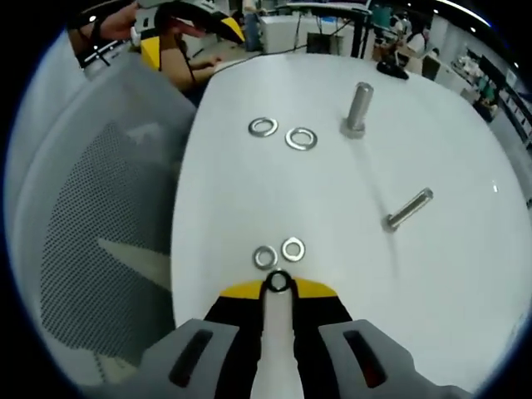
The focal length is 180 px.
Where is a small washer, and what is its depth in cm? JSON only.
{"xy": [293, 258], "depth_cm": 13.1}
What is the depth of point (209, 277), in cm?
12.9
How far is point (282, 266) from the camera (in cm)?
13.0
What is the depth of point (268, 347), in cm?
10.1
